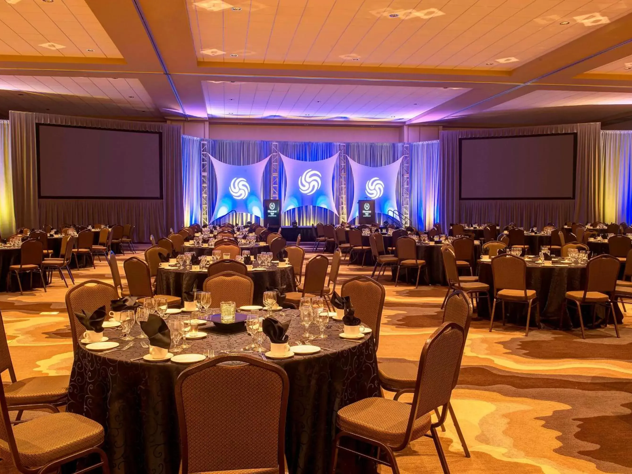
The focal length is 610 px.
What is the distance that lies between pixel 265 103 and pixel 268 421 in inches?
589

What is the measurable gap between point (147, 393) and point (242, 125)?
1811cm

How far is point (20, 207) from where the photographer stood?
16.0 metres

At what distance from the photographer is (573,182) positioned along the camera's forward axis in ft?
59.6

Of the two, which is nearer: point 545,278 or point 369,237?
point 545,278

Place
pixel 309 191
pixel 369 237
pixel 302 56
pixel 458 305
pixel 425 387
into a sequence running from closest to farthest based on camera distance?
1. pixel 425 387
2. pixel 458 305
3. pixel 302 56
4. pixel 369 237
5. pixel 309 191

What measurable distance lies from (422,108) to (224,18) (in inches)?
387

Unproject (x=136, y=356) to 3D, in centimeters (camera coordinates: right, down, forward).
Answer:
(-89, 59, 299)

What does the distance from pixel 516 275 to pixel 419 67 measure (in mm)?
6511

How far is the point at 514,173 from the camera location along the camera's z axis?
62.1 ft

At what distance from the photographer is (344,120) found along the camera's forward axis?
20.3m

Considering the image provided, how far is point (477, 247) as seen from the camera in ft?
37.9

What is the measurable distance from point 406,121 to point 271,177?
16.2 ft

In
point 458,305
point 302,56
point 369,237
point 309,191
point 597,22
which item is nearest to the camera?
point 458,305

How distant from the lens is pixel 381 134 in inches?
835

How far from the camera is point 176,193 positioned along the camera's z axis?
744 inches

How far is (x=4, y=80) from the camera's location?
13363mm

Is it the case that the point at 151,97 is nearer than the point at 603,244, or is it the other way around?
the point at 603,244

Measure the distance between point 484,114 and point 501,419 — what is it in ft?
52.9

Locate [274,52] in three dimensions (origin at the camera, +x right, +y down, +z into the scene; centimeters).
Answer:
(-74, -330, 1085)

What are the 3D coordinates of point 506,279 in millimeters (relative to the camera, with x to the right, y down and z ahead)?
(2190, 484, 7005)

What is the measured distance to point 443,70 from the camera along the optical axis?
1236 centimetres

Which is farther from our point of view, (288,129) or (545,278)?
(288,129)
